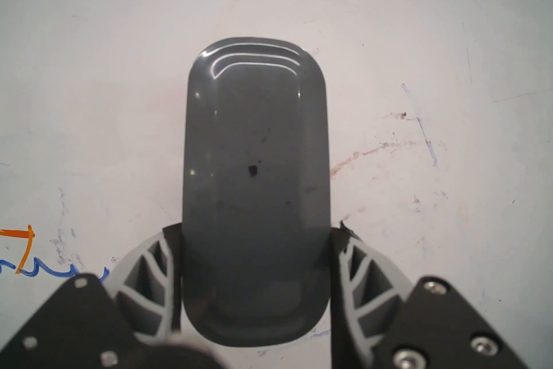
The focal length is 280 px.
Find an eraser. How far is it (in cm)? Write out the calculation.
Pixel: (254, 180)
Endpoints: (256, 38), (256, 346)
Apparent span = 346 - 38 = 308 px
Actual span: about 12.7 cm
Depth = focal length * actual span / apparent span = 280 * 12.7 / 308 = 11.5 cm
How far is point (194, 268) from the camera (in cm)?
10.6
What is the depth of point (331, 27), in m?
0.19
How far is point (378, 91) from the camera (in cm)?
20.2
